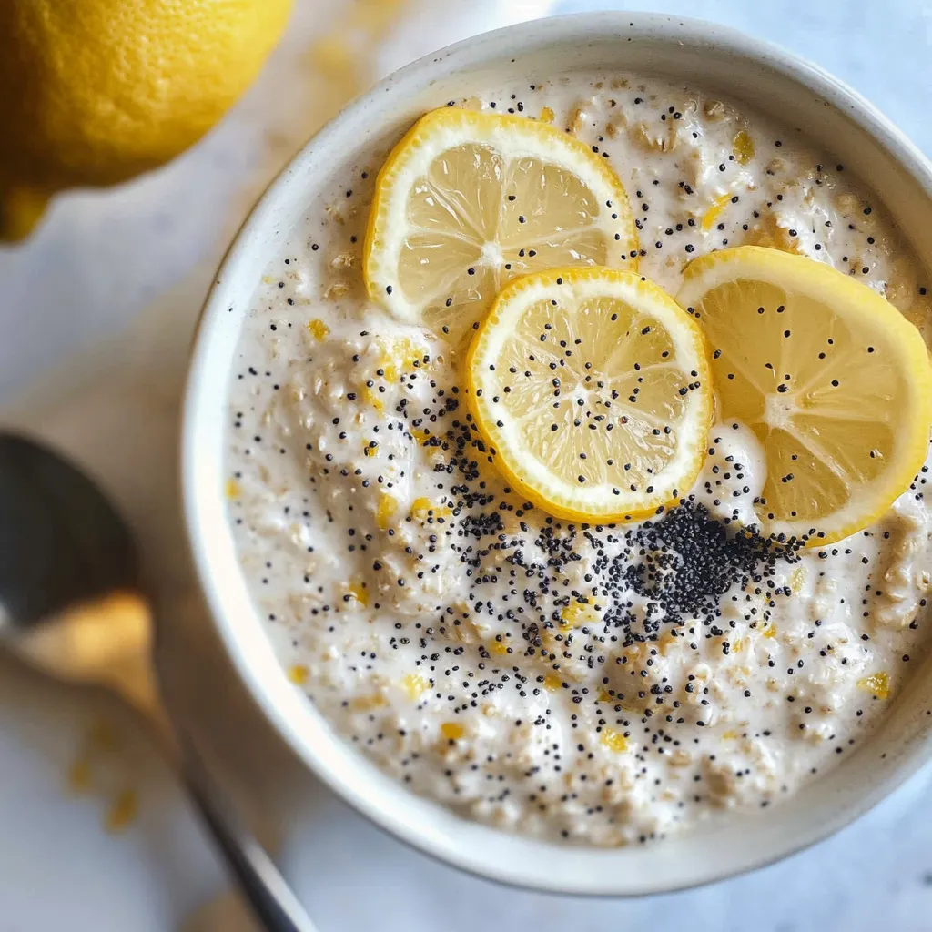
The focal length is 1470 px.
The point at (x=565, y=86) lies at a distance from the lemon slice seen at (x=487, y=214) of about 1.2 in.
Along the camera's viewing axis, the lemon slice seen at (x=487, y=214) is 11.3 in out.
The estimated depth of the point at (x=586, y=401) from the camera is 11.4 in.
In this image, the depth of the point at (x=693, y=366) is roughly 11.2 in.
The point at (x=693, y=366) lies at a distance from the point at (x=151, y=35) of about 4.9 in.
